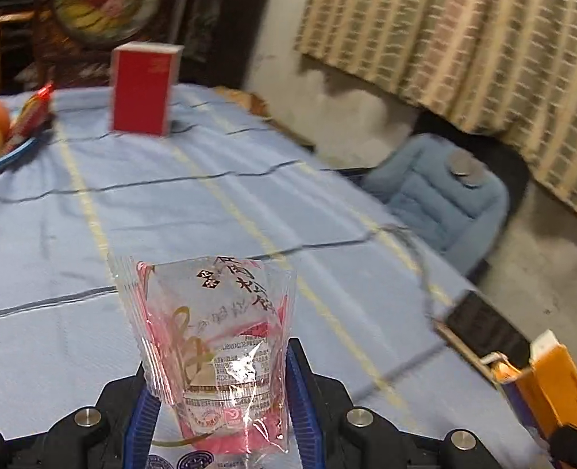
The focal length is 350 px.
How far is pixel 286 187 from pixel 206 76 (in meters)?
1.515

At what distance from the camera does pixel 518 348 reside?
0.306 metres

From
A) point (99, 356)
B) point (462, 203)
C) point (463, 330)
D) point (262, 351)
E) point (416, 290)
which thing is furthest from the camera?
point (462, 203)

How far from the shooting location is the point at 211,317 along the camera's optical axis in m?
0.093

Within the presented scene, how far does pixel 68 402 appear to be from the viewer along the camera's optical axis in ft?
0.545

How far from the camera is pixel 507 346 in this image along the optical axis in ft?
0.998

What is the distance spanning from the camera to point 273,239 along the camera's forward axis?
14.74 inches

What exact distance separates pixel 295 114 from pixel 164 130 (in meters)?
1.196

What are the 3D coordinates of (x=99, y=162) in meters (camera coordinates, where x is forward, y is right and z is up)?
(0.410, -0.244, 0.100)

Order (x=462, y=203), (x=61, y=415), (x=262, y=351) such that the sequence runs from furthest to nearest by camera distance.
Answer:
(x=462, y=203)
(x=61, y=415)
(x=262, y=351)

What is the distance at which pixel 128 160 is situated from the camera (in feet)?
1.423

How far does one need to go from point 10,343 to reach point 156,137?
411 millimetres

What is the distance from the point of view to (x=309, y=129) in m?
1.564

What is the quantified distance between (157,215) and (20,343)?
0.200 metres

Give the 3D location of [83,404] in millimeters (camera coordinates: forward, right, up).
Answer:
(169, -121, -104)

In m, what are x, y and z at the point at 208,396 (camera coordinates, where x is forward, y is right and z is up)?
(0.086, -0.020, -0.044)

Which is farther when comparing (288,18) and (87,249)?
(288,18)

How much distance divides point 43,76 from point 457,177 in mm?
1048

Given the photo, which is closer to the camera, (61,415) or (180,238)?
(61,415)

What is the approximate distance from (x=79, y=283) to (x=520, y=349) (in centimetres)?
43.0

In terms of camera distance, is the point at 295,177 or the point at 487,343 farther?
the point at 295,177

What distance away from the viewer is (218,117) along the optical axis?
0.657 meters

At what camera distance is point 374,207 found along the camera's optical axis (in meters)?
0.490
